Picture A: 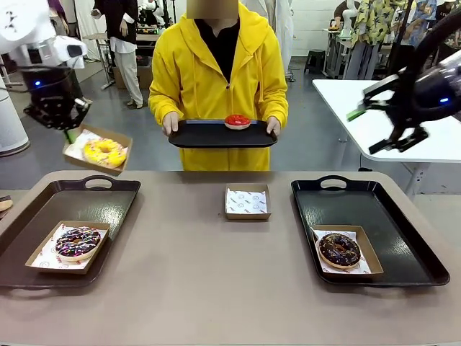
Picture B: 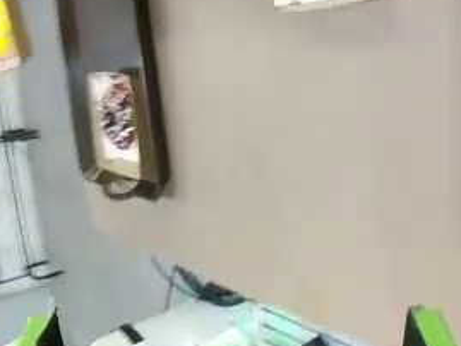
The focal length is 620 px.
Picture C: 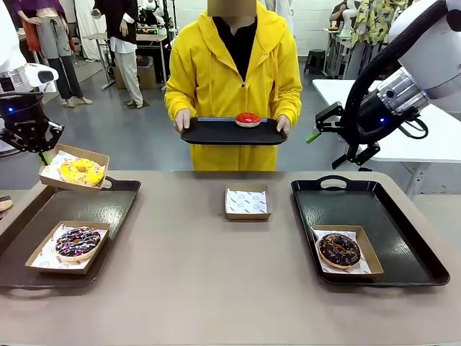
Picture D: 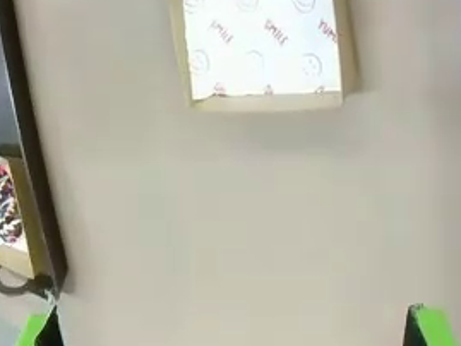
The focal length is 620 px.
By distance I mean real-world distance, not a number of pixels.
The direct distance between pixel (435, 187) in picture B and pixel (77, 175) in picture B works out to 3240 mm.
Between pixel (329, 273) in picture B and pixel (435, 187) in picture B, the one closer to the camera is pixel (435, 187) in picture B.
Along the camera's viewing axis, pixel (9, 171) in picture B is 4208 mm out.
